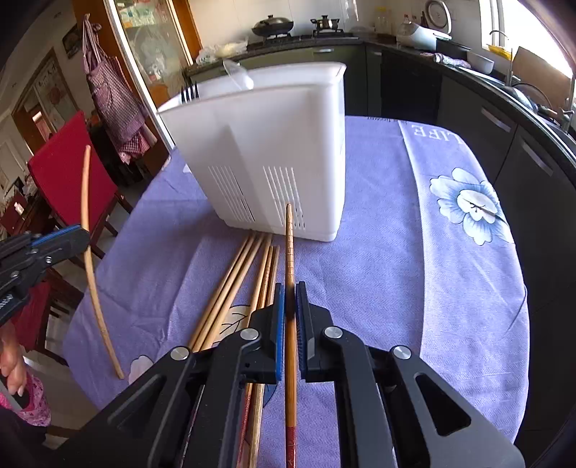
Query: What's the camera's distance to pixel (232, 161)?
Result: Pixel (232, 161) sits about 16.2 centimeters away.
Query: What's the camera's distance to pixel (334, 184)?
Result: Pixel (334, 184) sits about 15.8 centimeters away.
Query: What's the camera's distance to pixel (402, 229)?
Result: Pixel (402, 229) sits about 21.5 centimeters away.
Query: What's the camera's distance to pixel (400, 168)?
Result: Pixel (400, 168) sits about 27.0 centimeters away.
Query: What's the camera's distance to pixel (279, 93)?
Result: Pixel (279, 93) sits about 10.4 centimeters away.
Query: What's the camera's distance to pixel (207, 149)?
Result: Pixel (207, 149) sits about 15.7 centimeters away.
